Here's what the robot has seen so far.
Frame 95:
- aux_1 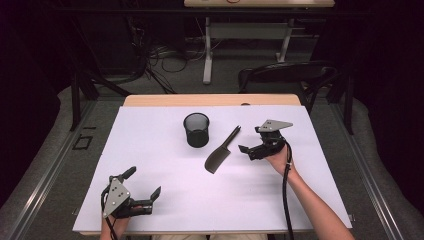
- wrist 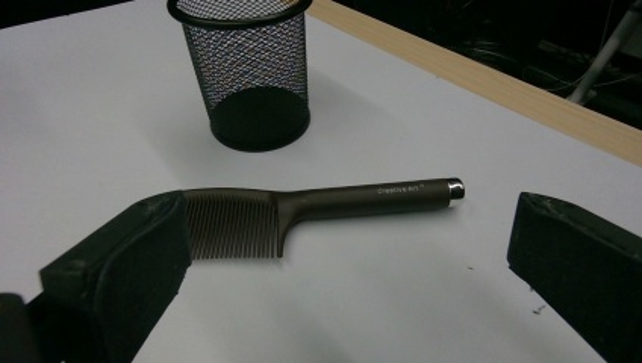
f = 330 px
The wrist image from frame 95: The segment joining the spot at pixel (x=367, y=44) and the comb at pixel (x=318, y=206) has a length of 9.8 in.
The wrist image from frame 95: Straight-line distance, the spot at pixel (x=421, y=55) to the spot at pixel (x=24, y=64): 17.3 in.
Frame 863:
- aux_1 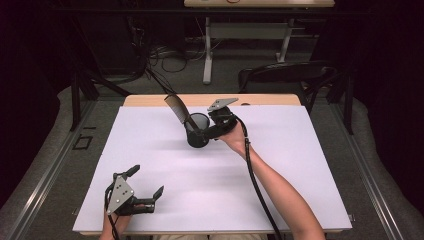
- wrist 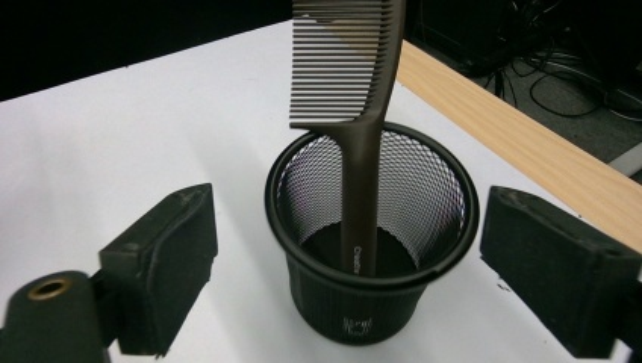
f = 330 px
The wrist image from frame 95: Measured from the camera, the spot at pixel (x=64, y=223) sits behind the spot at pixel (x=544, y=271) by 5.0 in.
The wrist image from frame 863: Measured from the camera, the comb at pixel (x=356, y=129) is 3.7 in away.
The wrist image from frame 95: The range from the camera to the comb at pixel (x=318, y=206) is 7.8 in.
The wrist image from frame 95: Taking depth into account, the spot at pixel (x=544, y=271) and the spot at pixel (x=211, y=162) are 8.5 in apart.
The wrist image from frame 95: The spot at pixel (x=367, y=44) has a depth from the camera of 14.7 in.
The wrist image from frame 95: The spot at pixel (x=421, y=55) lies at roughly 15.6 in from the camera.
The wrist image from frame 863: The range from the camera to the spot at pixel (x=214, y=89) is 14.0 in.
